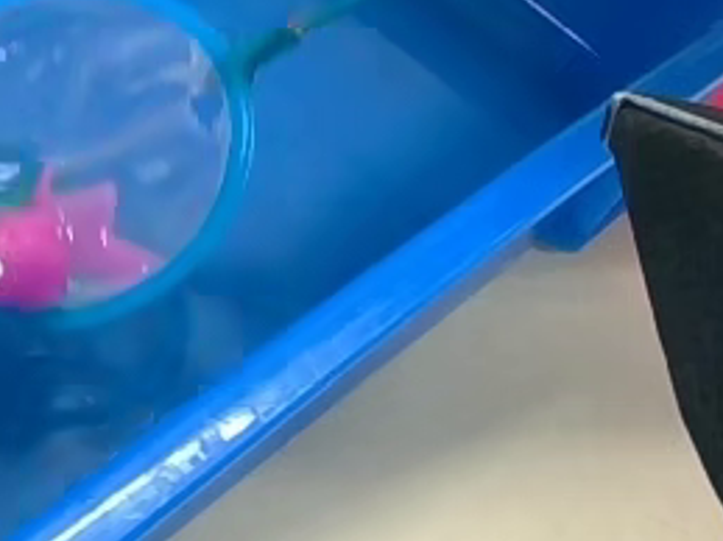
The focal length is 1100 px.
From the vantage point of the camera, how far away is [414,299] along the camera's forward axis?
0.173m

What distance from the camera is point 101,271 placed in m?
0.201

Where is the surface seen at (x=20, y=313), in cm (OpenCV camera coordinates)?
(-6.2, 0.8, 19.9)

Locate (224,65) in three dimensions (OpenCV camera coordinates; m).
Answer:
(-0.027, -0.041, 0.218)

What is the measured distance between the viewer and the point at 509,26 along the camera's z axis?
296 mm

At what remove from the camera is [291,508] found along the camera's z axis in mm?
226

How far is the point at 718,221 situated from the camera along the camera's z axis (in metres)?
0.088

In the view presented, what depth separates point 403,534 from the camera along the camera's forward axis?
23.4 cm

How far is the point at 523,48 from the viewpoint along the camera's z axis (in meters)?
0.295

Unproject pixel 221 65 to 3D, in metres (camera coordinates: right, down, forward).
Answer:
(-0.028, -0.041, 0.218)

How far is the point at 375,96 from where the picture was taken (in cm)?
27.6

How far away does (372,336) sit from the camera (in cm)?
16.7
